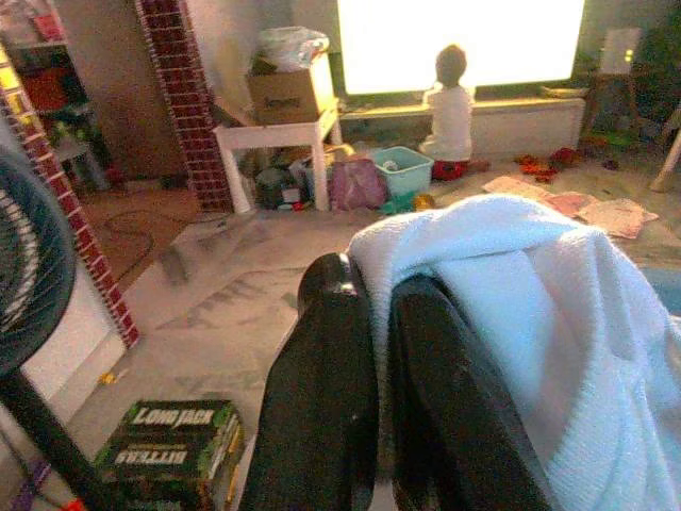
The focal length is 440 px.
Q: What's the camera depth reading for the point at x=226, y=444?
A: 85.7 centimeters
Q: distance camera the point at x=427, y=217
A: 8.9 centimeters
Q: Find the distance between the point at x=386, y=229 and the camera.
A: 8.6 centimeters
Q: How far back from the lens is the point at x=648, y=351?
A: 9.2 centimeters
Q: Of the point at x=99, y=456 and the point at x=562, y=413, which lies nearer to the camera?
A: The point at x=562, y=413
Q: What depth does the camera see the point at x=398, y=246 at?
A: 8.2 centimeters
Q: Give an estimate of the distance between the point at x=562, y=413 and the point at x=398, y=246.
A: 3.9 centimeters
